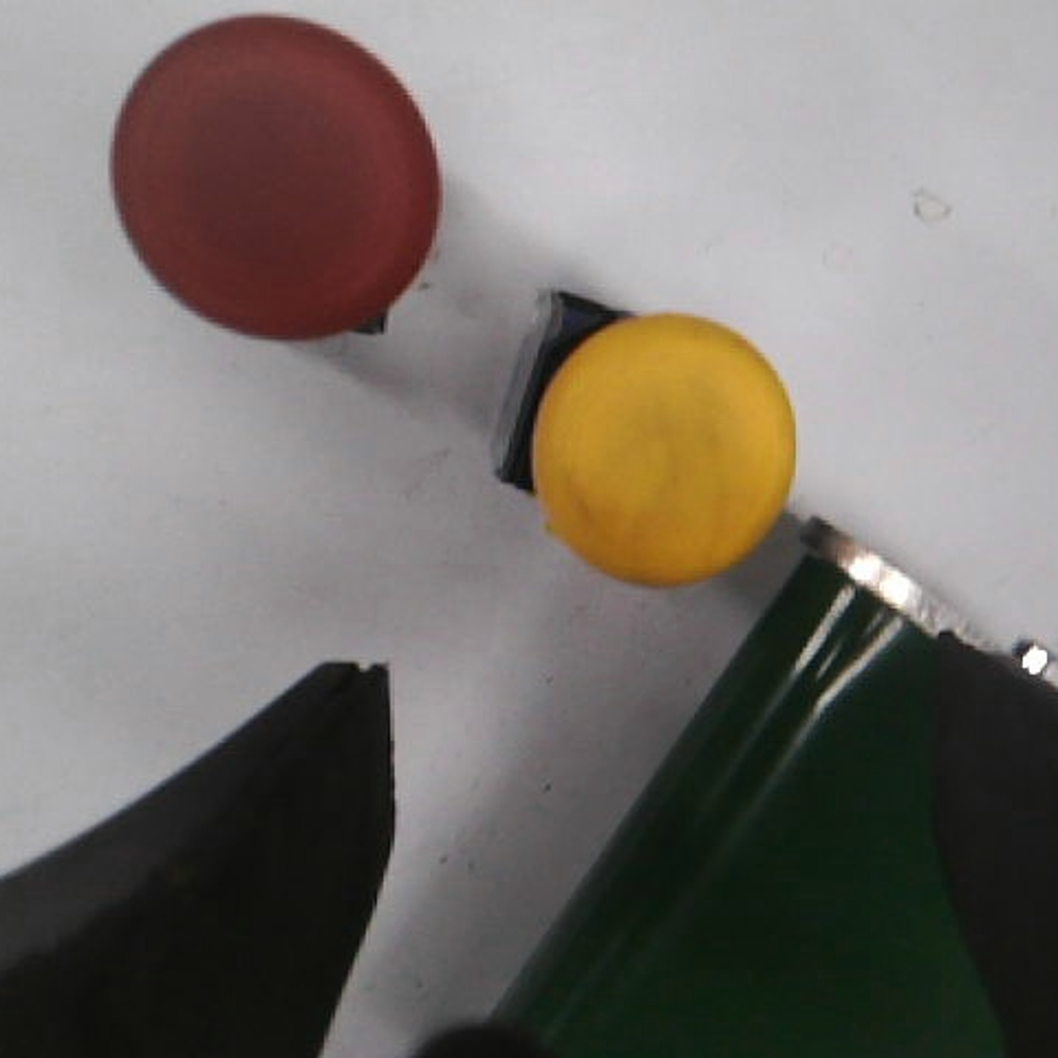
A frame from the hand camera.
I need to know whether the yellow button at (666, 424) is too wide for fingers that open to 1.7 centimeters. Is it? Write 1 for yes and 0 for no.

1

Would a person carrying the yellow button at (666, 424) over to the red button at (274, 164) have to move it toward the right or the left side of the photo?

left

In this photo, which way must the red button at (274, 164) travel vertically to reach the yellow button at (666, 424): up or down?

down

